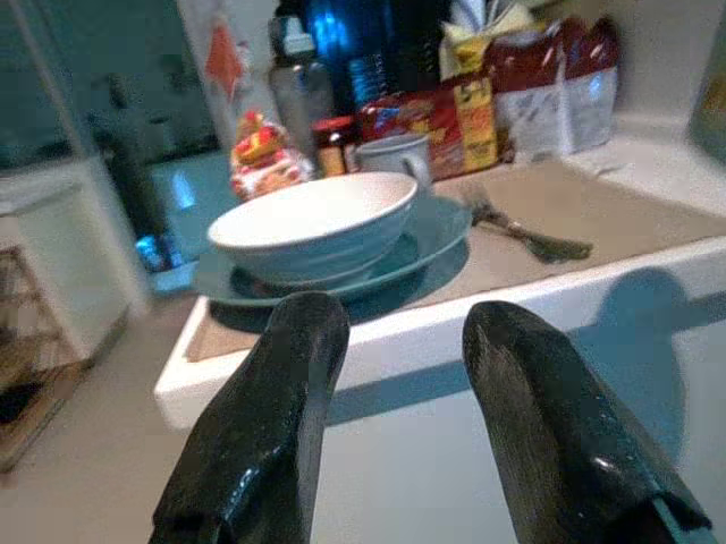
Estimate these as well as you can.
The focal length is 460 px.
1. Figure out the depth difference between the spot at (703, 392) and the closer spot at (307, 287)
(in mm)
63
2. Tell me the distance from the camera to the spot at (428, 260). (in mm)
306
3. depth of the spot at (412, 368)
(in mm)
302
